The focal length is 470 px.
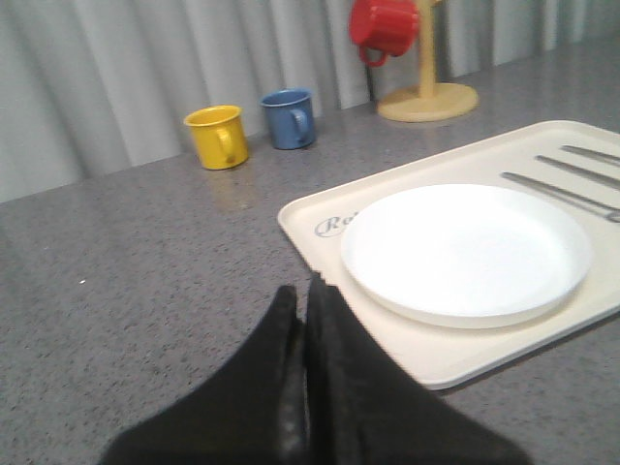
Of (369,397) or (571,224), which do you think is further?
(571,224)

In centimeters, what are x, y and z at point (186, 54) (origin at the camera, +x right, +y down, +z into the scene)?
(-17.9, -22.5, 68.8)

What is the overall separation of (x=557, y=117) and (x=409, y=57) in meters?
0.28

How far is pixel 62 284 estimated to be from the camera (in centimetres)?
45.8

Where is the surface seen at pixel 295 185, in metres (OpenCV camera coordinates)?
(-0.018, -0.031, 0.569)

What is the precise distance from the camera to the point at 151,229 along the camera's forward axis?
530 mm

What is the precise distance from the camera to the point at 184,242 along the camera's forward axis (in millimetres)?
491

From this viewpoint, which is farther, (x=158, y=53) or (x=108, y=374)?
(x=158, y=53)

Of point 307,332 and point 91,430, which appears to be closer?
point 307,332

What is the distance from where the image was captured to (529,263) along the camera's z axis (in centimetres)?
36.4

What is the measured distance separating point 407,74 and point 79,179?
1.808ft

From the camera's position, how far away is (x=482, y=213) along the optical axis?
429 mm

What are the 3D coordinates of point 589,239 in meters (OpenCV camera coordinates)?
(0.224, 0.023, 0.385)

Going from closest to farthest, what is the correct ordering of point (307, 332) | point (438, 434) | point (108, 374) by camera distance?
point (438, 434)
point (307, 332)
point (108, 374)

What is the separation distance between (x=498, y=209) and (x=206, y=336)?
0.894 feet

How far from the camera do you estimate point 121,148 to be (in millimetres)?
711

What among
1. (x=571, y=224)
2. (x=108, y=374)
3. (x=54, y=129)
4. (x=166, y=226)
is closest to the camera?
(x=108, y=374)

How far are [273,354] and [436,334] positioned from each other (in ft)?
0.85

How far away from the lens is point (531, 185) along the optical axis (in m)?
0.47

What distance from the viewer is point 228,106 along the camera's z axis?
0.68 meters

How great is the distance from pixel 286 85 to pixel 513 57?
434 mm

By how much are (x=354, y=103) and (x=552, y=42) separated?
404mm

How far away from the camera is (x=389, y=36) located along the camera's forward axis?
2.116 ft
